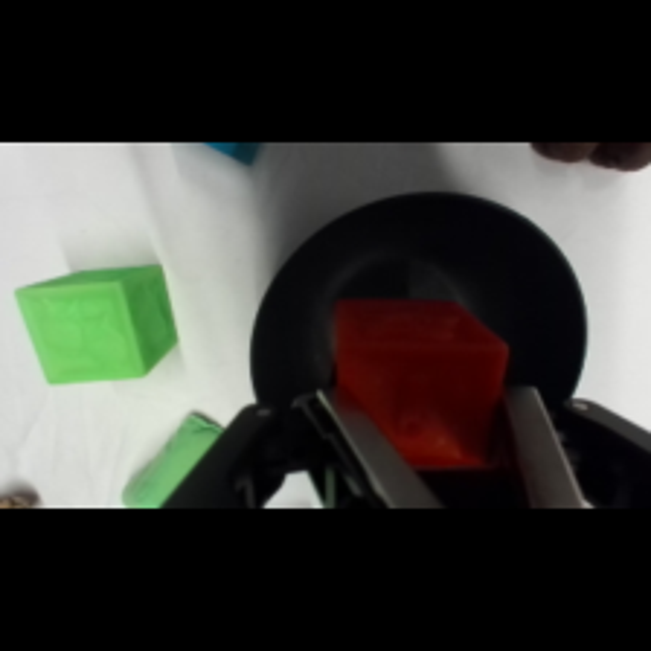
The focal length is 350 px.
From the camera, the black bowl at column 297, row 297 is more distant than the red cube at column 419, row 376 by 98 mm.
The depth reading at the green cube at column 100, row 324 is 189 mm.
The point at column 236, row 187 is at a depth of 217 mm.
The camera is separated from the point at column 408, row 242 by 218 mm.
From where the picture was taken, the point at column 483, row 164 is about 213 mm away.
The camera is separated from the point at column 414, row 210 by 182 mm.
